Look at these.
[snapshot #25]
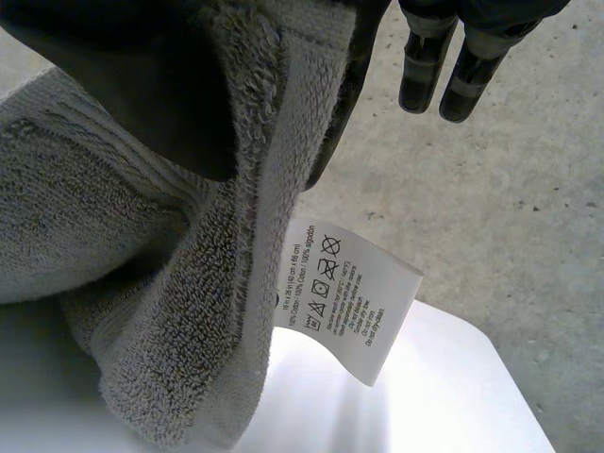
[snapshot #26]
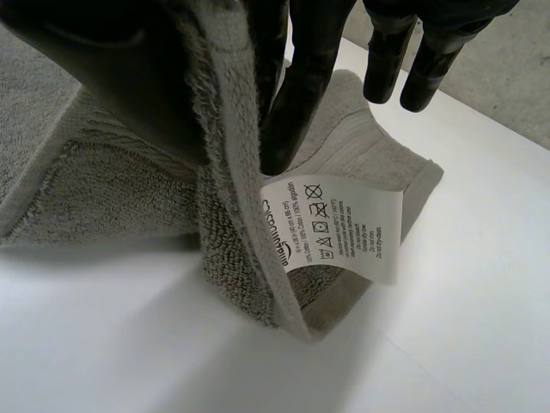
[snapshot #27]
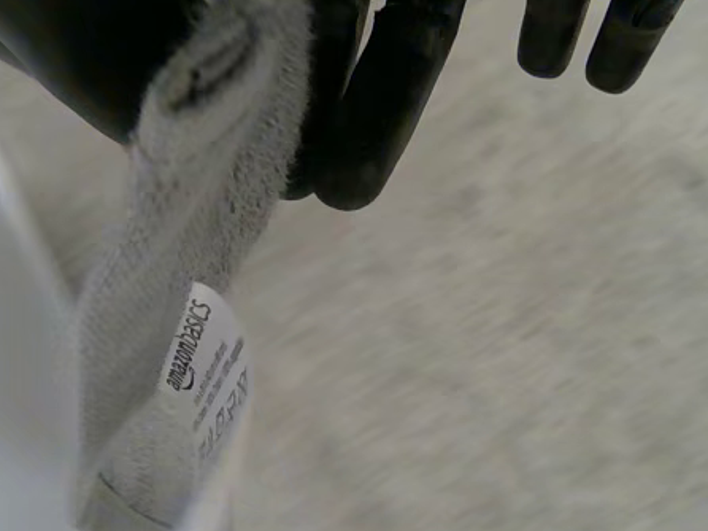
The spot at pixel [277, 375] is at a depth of 599 millimeters.
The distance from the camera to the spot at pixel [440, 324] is 574 millimeters.
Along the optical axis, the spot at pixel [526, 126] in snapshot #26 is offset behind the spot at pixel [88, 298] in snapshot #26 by 317 millimeters.
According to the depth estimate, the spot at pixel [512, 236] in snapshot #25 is 585 millimeters from the camera.
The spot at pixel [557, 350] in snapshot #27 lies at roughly 549 millimeters from the camera.
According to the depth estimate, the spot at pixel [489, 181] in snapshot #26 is 421 millimeters from the camera.
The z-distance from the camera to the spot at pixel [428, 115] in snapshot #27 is 613 millimeters.
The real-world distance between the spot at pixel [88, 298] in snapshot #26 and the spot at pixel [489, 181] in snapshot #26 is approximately 451 millimeters.
